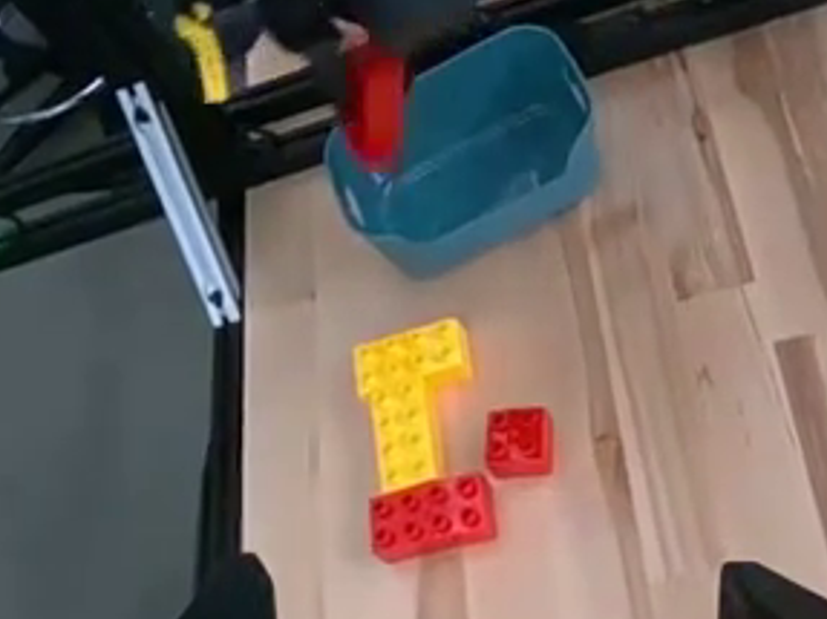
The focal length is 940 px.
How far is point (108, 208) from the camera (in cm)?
67.1
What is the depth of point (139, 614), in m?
1.564
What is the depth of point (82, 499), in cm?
170.2
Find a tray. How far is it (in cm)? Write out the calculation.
Pixel: (462, 130)
Opposite edges: (423, 72), (515, 238)
Size in the image = √((515 − 423)² + (238 − 72)²) = 190 px
Actual size ≈ 11.7 cm
Distance from the camera = focal length × actual size / size in the image = 940 × 11.7 / 190 = 57.9 cm
